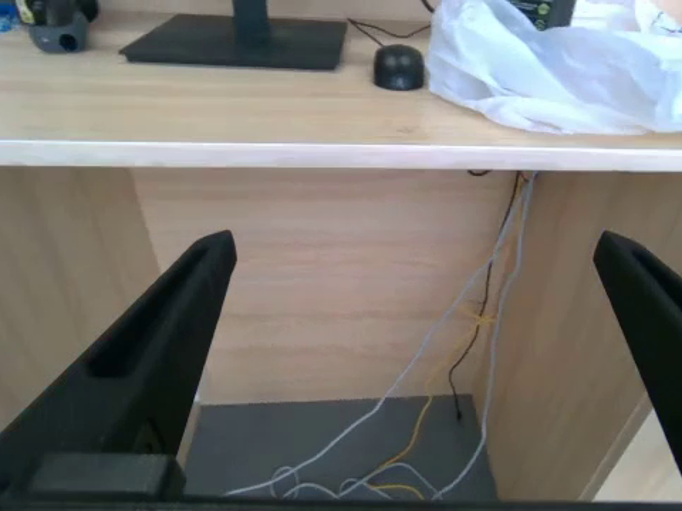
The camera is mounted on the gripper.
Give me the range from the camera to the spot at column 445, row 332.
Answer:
107.9 cm or so.
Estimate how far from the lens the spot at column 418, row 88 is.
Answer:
Estimated at 45.6 cm.
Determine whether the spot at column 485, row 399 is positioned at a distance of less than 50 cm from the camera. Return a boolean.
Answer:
False
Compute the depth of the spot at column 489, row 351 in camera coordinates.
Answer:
108.1 cm from the camera.
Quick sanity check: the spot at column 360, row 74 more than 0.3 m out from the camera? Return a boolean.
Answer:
True
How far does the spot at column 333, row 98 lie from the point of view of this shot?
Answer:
Around 43.3 cm.
